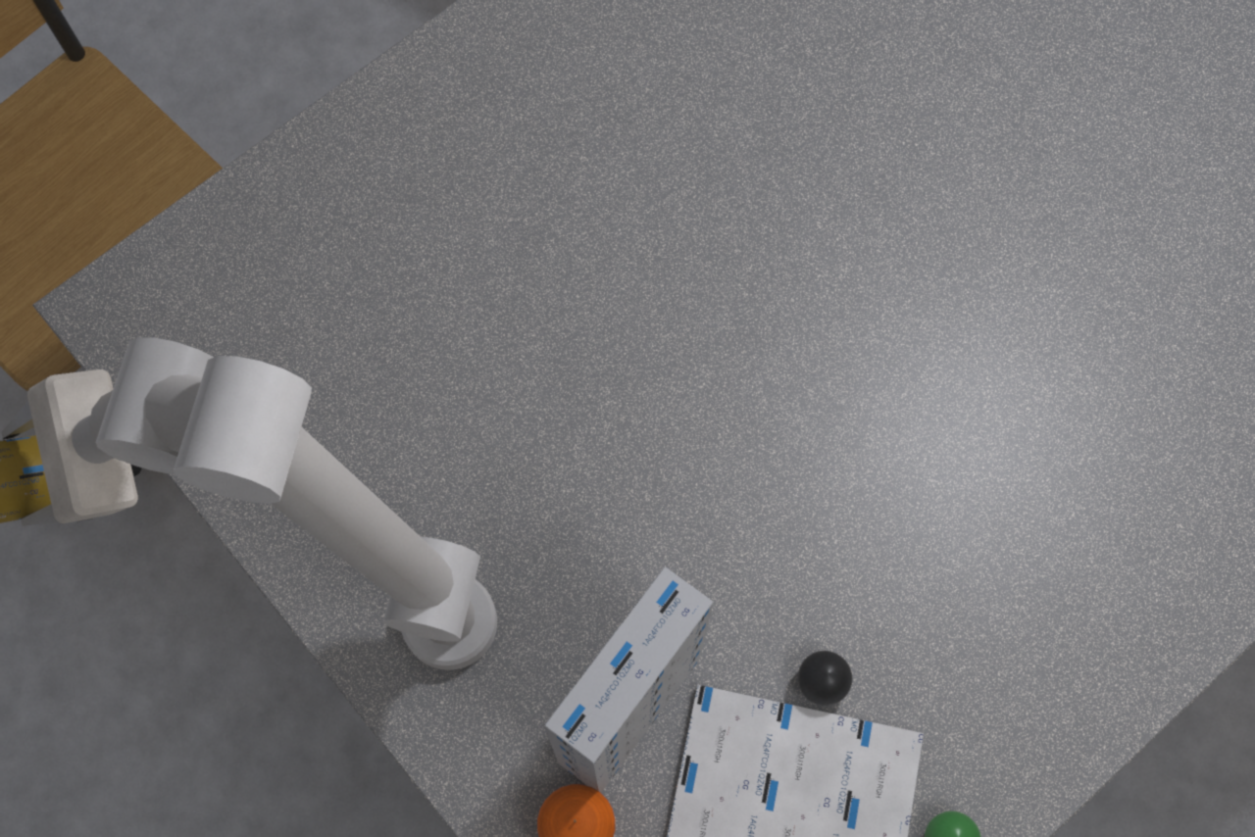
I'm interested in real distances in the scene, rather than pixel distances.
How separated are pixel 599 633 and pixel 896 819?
14.24 inches

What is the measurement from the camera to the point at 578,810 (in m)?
1.552

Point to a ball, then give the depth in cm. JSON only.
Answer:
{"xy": [825, 677], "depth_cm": 160.9}

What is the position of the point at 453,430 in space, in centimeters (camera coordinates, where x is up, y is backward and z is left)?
(-1.4, -175.5, 19.4)

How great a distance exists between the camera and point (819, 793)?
1.612 m

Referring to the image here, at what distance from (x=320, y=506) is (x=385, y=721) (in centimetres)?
51.4

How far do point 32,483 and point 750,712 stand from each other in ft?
2.437

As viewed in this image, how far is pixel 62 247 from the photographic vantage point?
2.353m

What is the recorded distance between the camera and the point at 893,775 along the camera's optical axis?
1618 millimetres

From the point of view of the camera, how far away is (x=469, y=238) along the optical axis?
1.831 m

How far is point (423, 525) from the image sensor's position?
1719 mm

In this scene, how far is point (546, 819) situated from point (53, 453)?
59.9cm

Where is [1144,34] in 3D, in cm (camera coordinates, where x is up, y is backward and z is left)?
(46.8, -191.7, -63.1)

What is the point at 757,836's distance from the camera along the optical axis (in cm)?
159.9

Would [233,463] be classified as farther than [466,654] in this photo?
No

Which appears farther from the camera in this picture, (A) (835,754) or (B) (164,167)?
(B) (164,167)

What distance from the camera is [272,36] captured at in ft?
9.840

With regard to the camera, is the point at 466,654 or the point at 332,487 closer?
the point at 332,487
